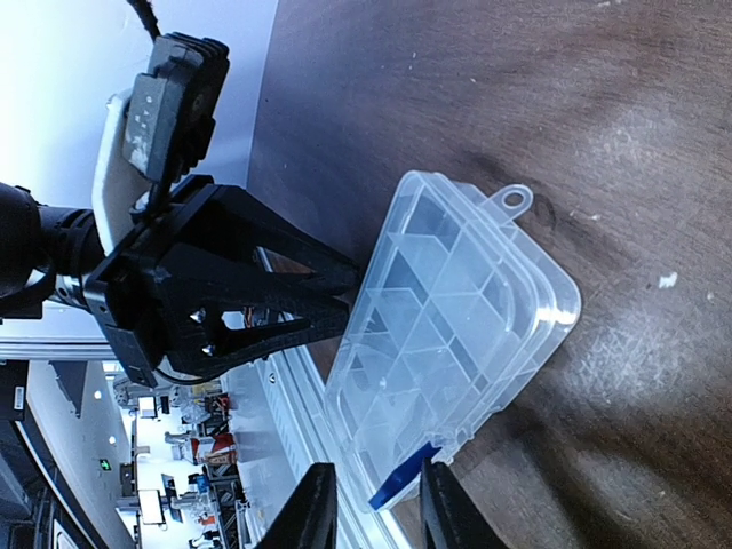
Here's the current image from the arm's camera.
Q: From the camera's point of view, is the spot at 526,243 more than 9 inches away? Reply YES or NO.
A: NO
Q: Find the depth of the spot at 246,125. I need it in inches.
A: 20.4 inches
Q: What's the depth of the spot at 111,523 in this frame? I need it in inches.
A: 140.2 inches
Q: Is the spot at 432,87 nearer to the point the photo was taken from than the spot at 72,383? Reply YES or NO.
A: YES
Q: How far back is the spot at 212,501 relative to the spot at 602,24, as seen by the camera? I need it in inches.
A: 95.7 inches
